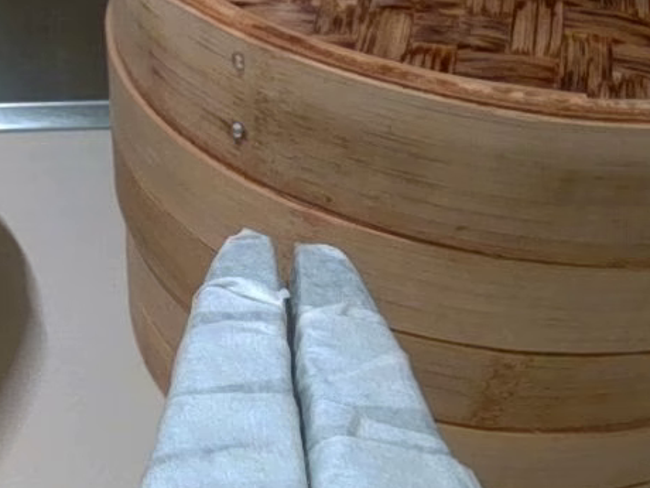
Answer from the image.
### Find the depth of the short steamer @ (510, 348).
Estimated at 26.6 cm.

### please estimate depth for pixel (10, 456)
Pixel (10, 456) sits about 32.0 cm away.

### Figure out the depth difference between pixel (24, 67) and the closer pixel (413, 283)
That's about 29.2 cm.

### Which is nearest the camera out of pixel (613, 359) and pixel (351, 54)?
Should be pixel (351, 54).

### Tell me the distance from the viewpoint to pixel (476, 358).
Pixel (476, 358) sits about 26.9 cm away.

### Camera distance of pixel (598, 171)?
Approximately 23.1 cm.

